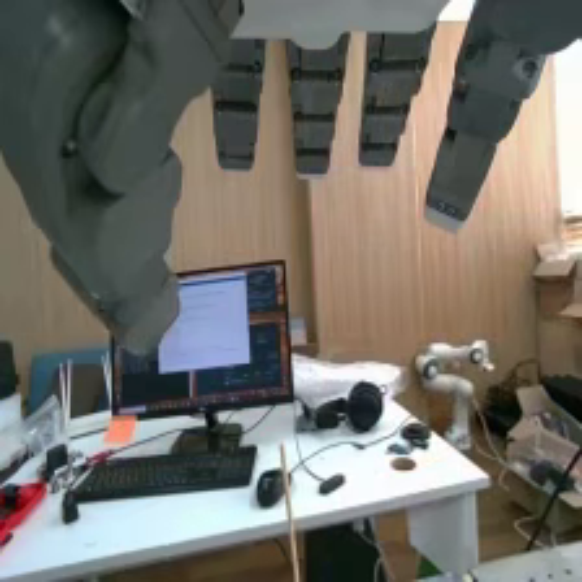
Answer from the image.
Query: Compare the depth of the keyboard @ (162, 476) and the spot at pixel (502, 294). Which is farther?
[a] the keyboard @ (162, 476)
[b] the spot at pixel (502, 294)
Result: b
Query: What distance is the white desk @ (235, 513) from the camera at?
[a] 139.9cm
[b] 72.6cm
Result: b
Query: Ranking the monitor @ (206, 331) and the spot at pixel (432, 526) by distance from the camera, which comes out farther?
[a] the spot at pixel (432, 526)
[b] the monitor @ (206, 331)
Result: b
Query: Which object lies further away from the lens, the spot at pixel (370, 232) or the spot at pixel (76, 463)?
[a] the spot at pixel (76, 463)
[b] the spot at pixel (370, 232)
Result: b
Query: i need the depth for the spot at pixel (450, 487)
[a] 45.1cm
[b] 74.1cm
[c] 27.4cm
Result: b
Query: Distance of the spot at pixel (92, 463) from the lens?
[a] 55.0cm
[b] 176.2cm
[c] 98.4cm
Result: c
